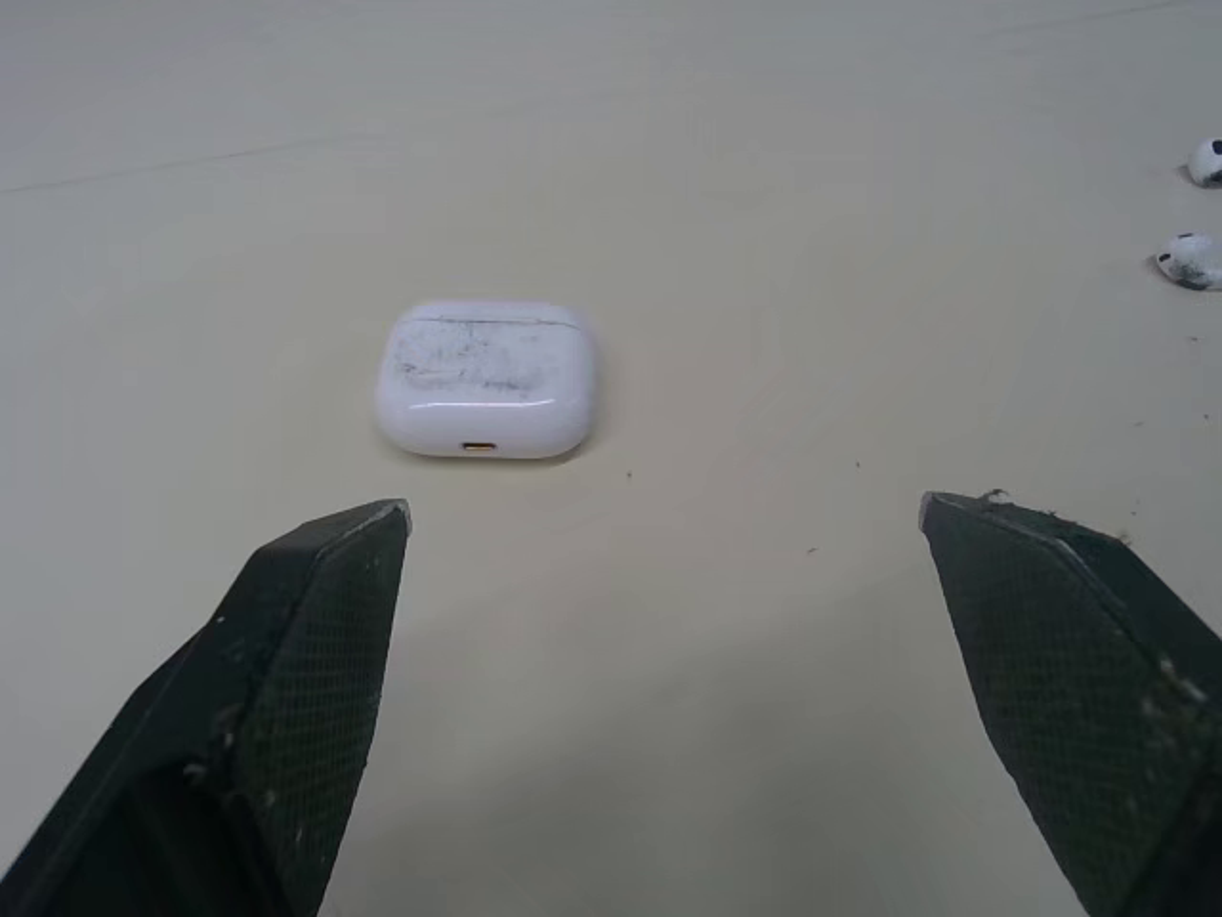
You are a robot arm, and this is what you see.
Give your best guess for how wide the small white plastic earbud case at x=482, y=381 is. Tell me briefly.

I'd estimate 1.8 inches.

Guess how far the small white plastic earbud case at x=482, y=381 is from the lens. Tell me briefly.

About 6.4 inches.

